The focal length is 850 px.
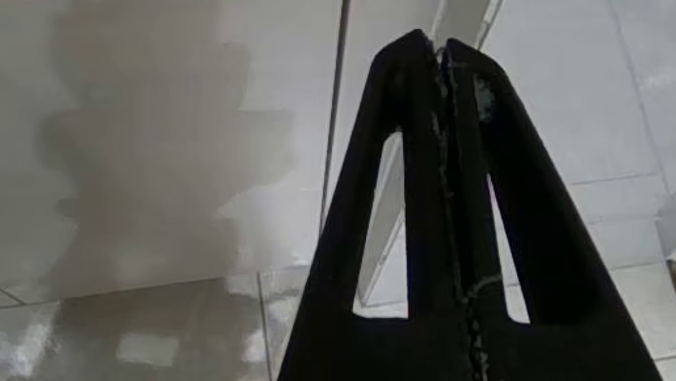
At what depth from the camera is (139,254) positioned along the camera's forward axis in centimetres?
86.3

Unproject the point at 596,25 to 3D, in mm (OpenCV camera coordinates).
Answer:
(134, -85, 425)

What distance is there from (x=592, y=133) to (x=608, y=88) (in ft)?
0.276

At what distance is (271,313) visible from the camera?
1.052 m

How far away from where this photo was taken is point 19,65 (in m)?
0.431

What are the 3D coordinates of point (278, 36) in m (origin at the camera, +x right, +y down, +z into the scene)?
(-0.031, -0.082, 0.442)

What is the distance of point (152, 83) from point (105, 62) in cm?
4.0

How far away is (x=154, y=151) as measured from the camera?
0.589 metres

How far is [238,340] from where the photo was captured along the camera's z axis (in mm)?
1043

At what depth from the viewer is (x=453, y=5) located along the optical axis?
42.4 cm

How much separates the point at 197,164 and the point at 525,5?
12.30 inches

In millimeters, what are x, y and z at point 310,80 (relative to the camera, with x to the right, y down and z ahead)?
(-17, -66, 506)

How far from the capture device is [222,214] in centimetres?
77.1

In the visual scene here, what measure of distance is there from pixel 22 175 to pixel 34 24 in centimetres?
23.3

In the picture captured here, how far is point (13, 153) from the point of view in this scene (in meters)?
0.553

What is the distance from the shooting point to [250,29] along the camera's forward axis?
1.415 feet

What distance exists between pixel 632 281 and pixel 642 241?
0.159 meters
